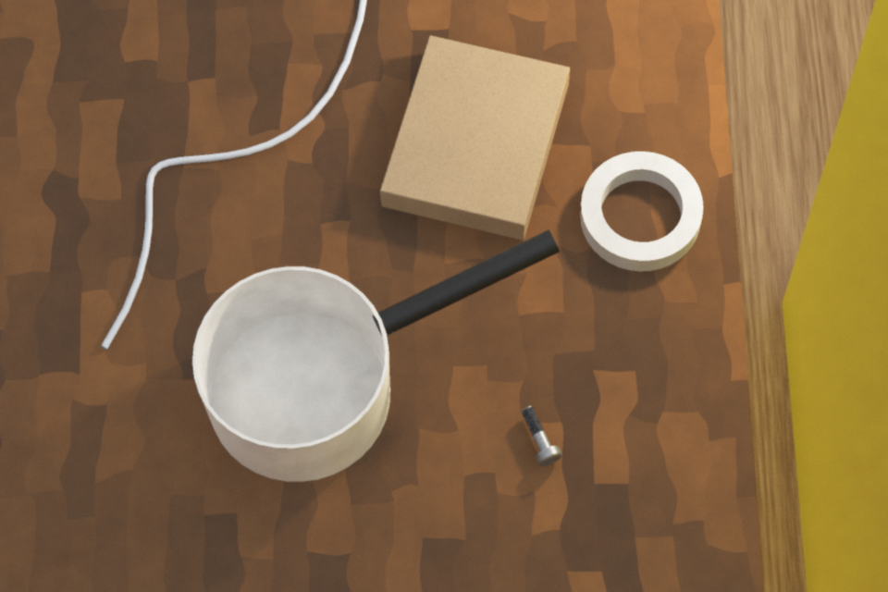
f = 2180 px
- Estimate the real-world distance between the spot at <532, 198> and the box seen at <475, 137>.
- 0.08m
- Estimate the real-world distance between the bolt seen at <540, 439> and the spot at <11, 161>.
- 0.58m
- Estimate the real-world distance between the spot at <616, 265> and the spot at <526, 204>.
- 0.10m
- Estimate the real-world distance between the spot at <203, 386> and the spot at <506, 56>.
- 0.44m
- I'd like the distance from the camera to the bolt seen at <540, 439>.
- 1.93m
- Is the spot at <532, 198> out past 0.8m from the camera? Reply YES or NO.
- YES
- From where this photo was taken, how far away is the spot at <506, 56>?
- 2.07m
